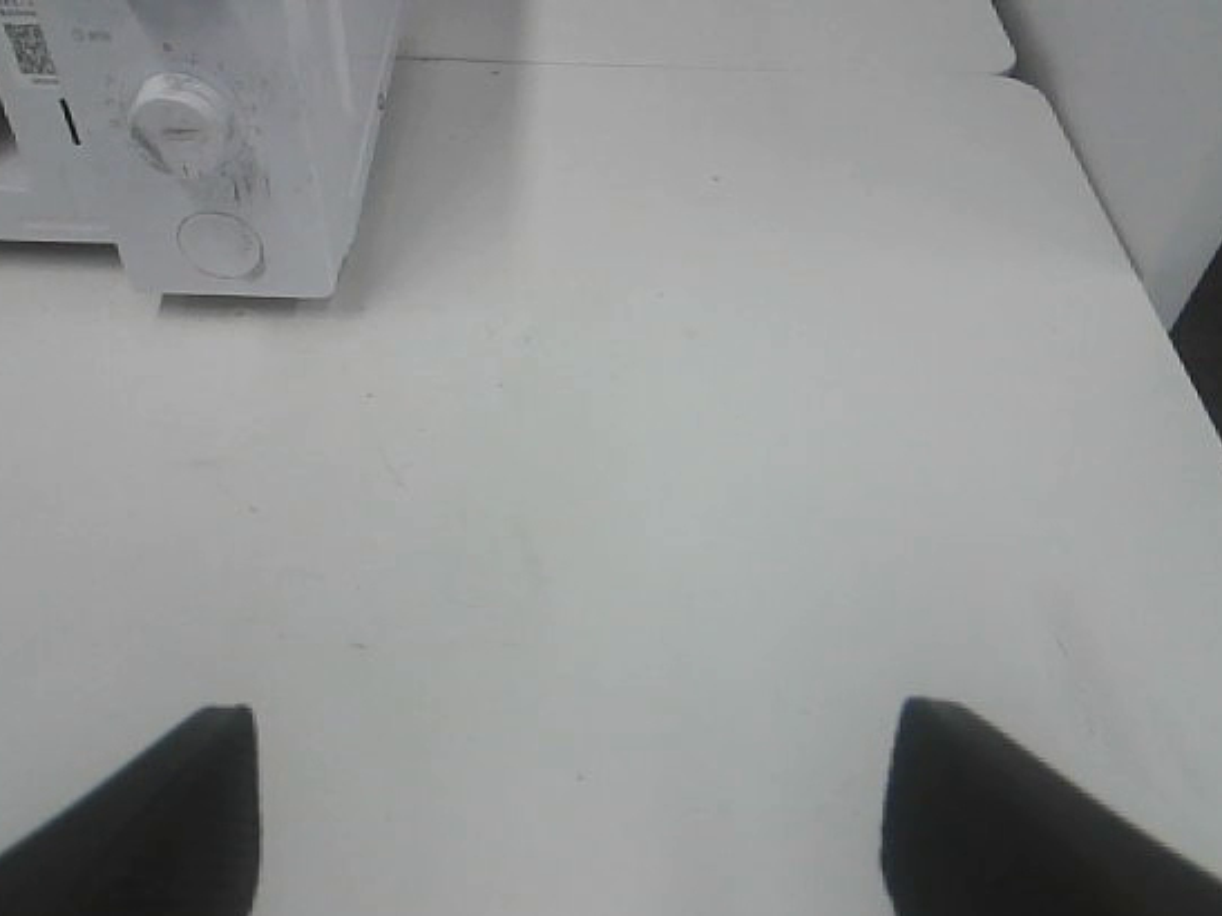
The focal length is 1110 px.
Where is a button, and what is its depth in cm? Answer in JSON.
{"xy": [220, 244], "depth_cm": 49.3}
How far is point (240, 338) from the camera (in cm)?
52.2
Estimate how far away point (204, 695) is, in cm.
39.9
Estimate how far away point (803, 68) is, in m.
0.694
